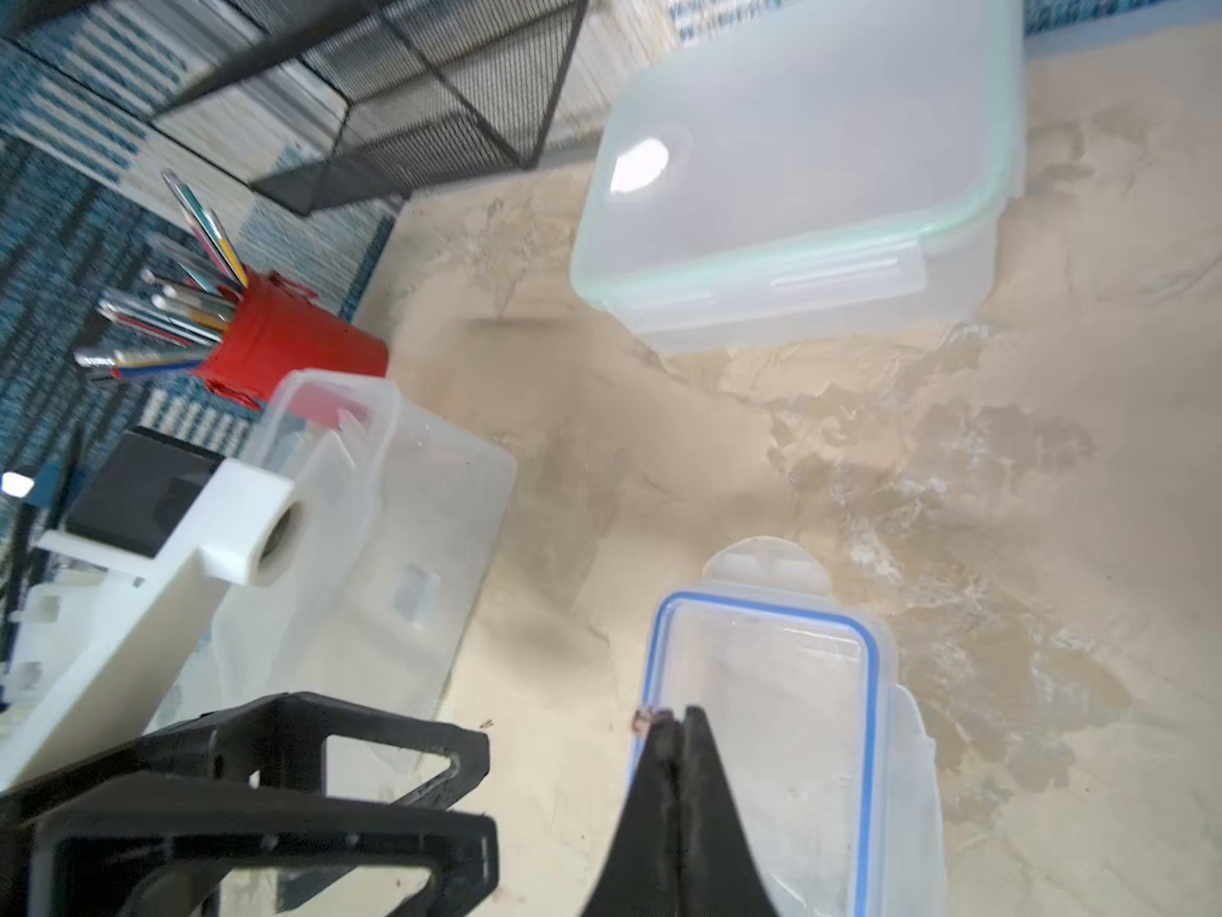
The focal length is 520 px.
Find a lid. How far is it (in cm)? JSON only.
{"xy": [821, 138], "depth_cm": 20.9}
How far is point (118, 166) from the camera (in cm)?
46.2
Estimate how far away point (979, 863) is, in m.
0.17
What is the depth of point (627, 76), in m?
0.39
